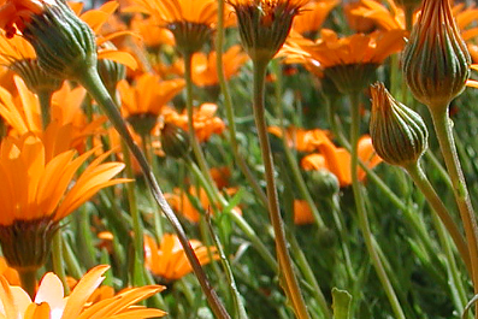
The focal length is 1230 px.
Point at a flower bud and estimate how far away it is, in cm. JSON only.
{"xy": [436, 51], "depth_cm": 33.7}
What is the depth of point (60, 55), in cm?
34.4
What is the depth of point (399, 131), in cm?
34.5
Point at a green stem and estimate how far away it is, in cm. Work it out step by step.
Location: (438, 208)
Endpoints: (412, 166), (466, 253)
Size in pixels = √((466 − 412)² + (253 − 166)²) = 102 px
Physical size ≈ 2.8 cm
Depth = focal length × physical size ÷ size in pixels = 1230 × 2.8 ÷ 102 = 33.8 cm
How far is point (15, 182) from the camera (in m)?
0.365
